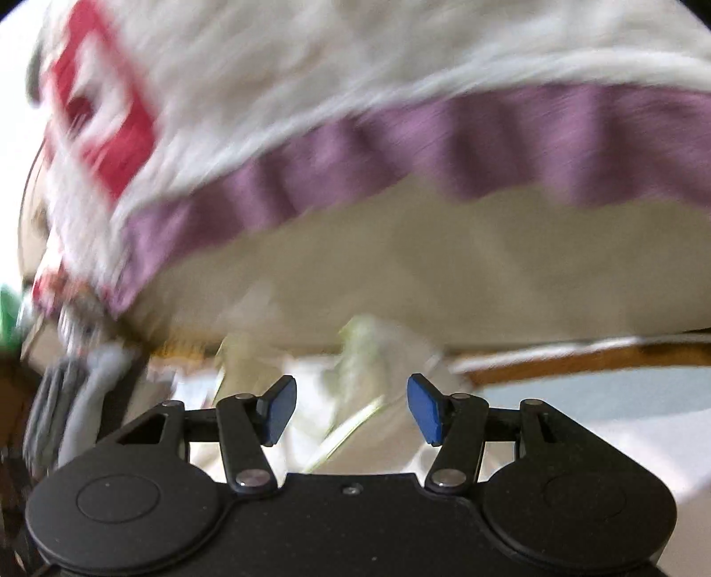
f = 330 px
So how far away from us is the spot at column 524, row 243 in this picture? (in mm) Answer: 166
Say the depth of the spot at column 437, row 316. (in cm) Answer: 24.7
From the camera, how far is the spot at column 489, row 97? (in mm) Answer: 101
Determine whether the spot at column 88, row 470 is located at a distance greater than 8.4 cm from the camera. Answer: nope
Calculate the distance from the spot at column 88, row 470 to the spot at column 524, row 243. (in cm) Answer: 20.6
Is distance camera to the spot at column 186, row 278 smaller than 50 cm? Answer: yep
